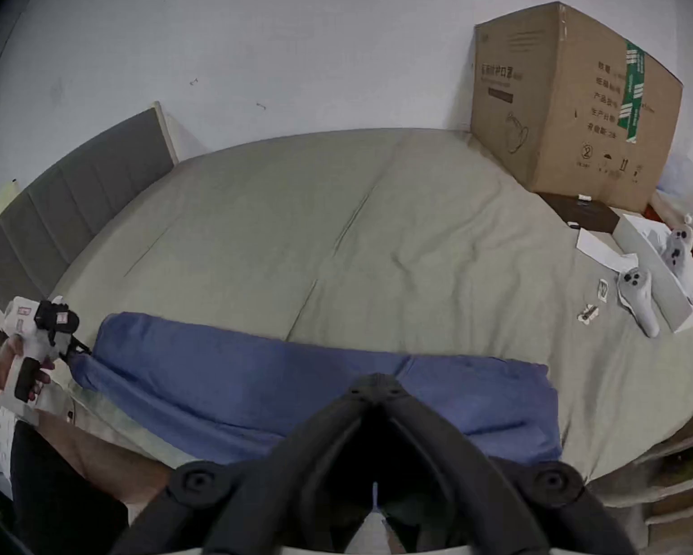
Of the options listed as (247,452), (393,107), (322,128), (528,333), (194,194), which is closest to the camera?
(247,452)

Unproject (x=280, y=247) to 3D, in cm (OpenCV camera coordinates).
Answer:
(-11.5, -5.1, 43.1)

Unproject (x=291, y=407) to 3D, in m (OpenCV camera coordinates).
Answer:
(-0.057, 0.130, 0.236)

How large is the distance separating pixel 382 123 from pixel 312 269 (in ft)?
2.980

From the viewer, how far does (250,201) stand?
583 mm

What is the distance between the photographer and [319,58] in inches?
31.30

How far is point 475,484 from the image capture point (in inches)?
1.62

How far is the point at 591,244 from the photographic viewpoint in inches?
13.60

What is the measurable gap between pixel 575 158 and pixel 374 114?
0.814 meters

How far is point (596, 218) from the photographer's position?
1.339 feet

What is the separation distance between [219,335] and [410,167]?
58.6cm

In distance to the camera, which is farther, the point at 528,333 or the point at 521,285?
the point at 521,285

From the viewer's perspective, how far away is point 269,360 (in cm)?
27.8

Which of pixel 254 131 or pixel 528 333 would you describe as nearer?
pixel 528 333

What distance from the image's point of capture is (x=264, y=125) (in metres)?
1.024

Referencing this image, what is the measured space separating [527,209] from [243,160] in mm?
938

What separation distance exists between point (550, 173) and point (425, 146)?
1.383 feet

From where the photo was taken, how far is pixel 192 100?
92.1 cm

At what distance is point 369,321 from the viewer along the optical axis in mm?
305

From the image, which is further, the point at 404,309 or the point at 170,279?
the point at 170,279

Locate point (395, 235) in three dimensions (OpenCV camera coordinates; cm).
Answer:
(8.1, -7.0, 41.8)

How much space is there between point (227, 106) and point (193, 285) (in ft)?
3.393

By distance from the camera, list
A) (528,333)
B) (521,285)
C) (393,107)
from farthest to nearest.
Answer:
1. (393,107)
2. (521,285)
3. (528,333)
